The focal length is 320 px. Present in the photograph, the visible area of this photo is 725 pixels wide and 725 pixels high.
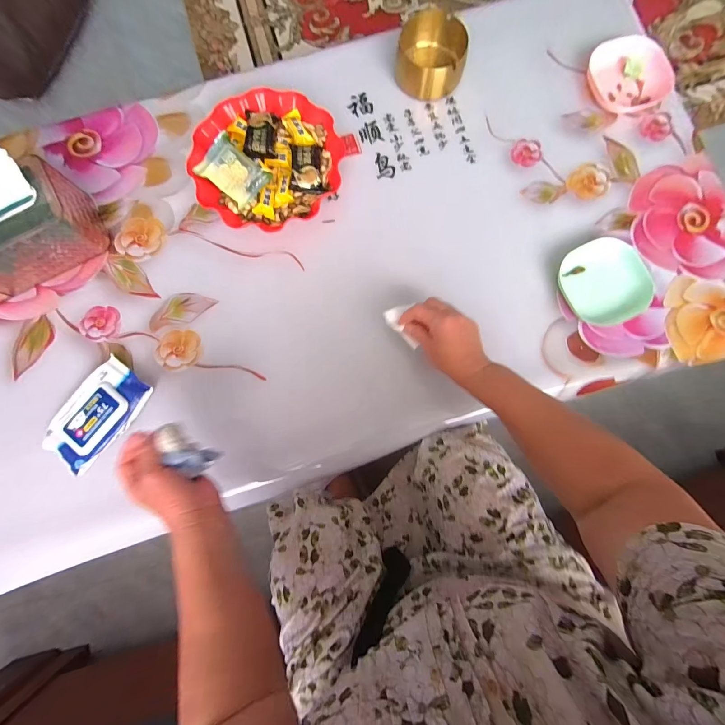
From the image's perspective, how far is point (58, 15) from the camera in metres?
0.978

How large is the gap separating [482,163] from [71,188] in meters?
0.642

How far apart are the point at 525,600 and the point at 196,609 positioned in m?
0.299

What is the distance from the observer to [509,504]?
419 millimetres

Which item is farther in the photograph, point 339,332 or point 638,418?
point 638,418

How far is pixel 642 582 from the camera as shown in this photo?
0.692 ft

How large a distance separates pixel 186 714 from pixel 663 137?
3.261 feet

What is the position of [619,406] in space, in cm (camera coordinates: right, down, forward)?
(73.1, 12.5, 92.0)

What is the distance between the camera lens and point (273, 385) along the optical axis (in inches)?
22.49

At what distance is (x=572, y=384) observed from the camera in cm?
50.2

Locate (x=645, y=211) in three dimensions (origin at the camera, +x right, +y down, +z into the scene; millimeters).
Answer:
(464, -248, 530)

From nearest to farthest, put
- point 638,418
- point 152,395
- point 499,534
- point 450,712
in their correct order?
point 450,712
point 499,534
point 152,395
point 638,418

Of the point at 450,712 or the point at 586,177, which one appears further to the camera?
the point at 586,177

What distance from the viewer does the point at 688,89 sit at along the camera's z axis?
3.504 ft

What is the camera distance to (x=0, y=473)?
1.616ft

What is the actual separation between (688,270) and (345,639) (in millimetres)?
743

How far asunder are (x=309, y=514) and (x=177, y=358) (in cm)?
31.2

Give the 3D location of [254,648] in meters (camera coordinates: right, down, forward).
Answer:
(-0.107, 0.283, 0.319)

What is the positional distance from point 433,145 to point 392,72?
148 millimetres

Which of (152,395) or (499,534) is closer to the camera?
(499,534)

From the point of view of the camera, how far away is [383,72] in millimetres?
562

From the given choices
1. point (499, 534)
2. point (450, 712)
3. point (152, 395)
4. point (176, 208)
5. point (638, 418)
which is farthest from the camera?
point (638, 418)

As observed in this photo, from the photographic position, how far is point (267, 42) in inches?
41.58
